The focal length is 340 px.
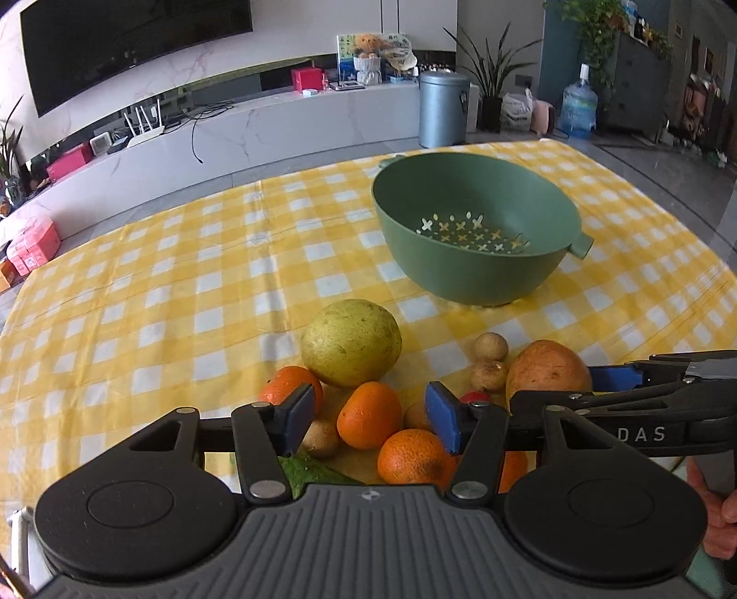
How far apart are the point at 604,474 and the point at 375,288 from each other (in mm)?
278

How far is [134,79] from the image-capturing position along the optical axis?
113.2 centimetres

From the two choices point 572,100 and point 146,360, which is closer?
point 146,360

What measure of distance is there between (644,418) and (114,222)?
1878mm

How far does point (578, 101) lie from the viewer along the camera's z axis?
1.767 m

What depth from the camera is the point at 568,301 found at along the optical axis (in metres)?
0.302

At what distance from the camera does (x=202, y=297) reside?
1.061 ft

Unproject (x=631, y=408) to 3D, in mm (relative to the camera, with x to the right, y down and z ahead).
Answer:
(112, 43, 111)

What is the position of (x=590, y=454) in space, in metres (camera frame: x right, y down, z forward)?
(0.052, 0.035, 0.064)

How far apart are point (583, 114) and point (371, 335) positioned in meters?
2.627

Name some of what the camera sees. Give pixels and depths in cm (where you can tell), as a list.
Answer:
- cucumber (309, 470): 17.5 cm
- table (138, 295): 33.0 cm
- white TV bench (231, 134): 137.4 cm
- grey bin (445, 108): 142.8 cm
- green colander bowl (475, 231): 38.6 cm
- water bottle (578, 111)

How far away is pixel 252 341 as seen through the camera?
0.926 ft

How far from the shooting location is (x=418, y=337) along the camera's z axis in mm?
281

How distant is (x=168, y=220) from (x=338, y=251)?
287 millimetres

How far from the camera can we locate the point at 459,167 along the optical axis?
36.5cm

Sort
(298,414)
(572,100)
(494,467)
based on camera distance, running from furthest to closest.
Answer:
(572,100)
(298,414)
(494,467)

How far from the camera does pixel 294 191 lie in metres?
0.465

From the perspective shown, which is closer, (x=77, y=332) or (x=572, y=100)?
(x=77, y=332)
